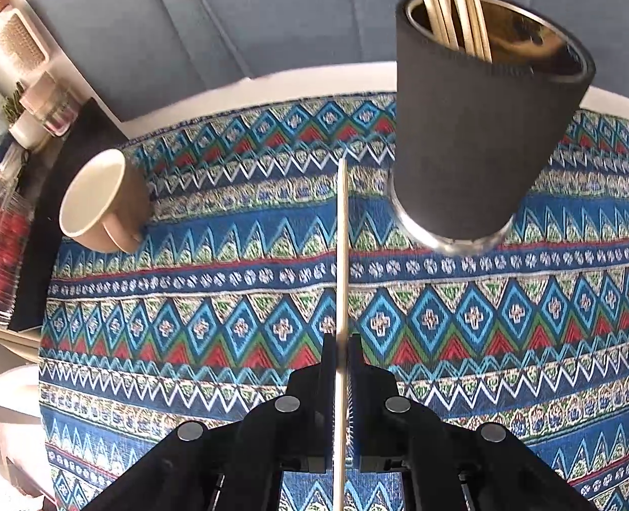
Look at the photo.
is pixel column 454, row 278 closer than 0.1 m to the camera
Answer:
nope
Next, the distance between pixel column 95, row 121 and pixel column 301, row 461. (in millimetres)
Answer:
489
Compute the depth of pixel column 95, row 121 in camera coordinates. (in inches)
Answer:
13.4
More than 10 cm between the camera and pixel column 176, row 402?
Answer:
yep
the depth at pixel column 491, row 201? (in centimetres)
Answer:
18.5
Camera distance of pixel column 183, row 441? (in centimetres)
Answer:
6.2
